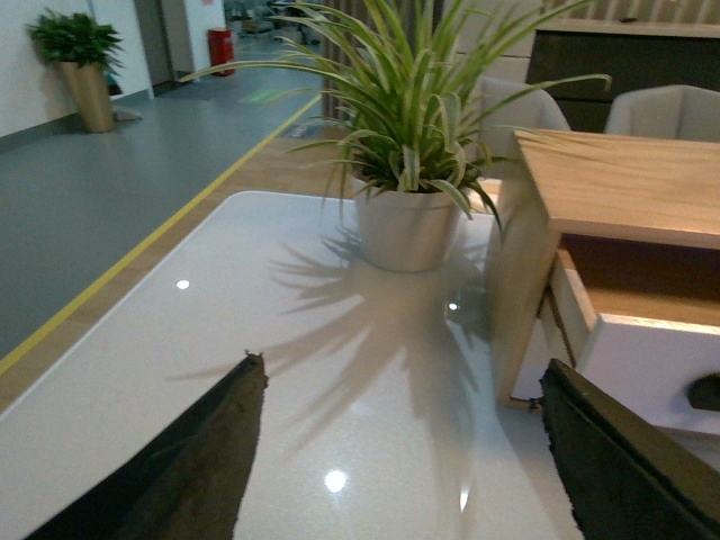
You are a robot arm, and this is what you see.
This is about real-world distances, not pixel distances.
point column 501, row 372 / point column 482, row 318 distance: 14.6 cm
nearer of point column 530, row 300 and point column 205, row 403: Point column 205, row 403
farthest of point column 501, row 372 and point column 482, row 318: Point column 482, row 318
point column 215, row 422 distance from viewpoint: 7.4 cm
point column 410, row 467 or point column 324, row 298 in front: Point column 410, row 467
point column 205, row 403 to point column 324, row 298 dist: 51.6 cm
